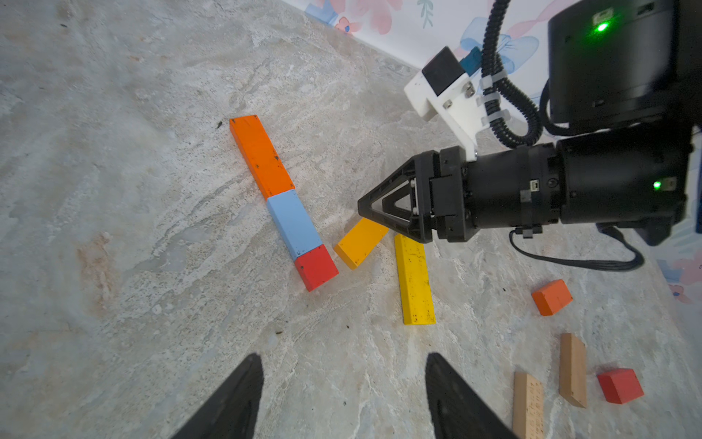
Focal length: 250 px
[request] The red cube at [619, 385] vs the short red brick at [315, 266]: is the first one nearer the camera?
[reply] no
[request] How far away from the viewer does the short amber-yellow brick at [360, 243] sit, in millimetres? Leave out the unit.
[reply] 248
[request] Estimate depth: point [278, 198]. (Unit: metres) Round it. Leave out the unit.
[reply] 0.23
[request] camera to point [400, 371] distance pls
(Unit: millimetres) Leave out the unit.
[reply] 231
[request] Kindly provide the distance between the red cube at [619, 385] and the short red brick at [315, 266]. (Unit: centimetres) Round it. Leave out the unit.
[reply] 42
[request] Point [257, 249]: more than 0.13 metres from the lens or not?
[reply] yes
